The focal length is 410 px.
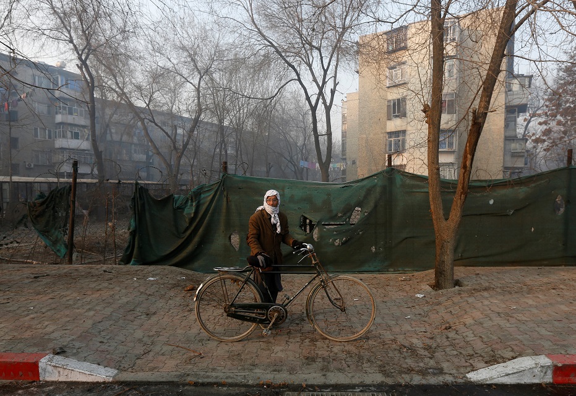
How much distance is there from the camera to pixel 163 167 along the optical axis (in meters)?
65.5

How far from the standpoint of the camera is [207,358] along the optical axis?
4.49m

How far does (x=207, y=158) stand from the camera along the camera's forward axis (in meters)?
53.7

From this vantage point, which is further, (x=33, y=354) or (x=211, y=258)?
(x=211, y=258)

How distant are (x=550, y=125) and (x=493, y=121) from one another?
4994mm

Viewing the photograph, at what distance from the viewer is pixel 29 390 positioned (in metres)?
3.86

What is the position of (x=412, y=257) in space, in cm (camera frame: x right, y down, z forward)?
(250, 118, 814)

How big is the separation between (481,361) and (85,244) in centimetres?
1133

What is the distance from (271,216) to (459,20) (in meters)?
4.45

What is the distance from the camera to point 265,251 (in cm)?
521

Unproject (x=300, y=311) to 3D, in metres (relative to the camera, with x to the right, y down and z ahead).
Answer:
(0.19, 1.70, 6.08)

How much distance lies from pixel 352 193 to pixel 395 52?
280 centimetres

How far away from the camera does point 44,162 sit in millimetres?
50469

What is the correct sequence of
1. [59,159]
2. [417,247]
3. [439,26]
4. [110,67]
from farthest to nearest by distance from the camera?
1. [59,159]
2. [110,67]
3. [417,247]
4. [439,26]

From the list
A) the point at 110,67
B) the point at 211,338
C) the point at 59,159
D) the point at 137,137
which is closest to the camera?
the point at 211,338

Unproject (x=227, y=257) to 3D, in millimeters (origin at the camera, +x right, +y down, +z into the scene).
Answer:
(-1198, 1192, 8117)

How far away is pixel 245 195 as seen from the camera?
8141 millimetres

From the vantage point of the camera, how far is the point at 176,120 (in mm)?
55375

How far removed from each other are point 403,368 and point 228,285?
2.18 metres

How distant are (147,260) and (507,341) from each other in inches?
258

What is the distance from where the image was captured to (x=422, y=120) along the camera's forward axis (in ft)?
24.3

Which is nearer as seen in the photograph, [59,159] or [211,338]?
[211,338]

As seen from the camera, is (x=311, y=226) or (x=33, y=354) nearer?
(x=33, y=354)
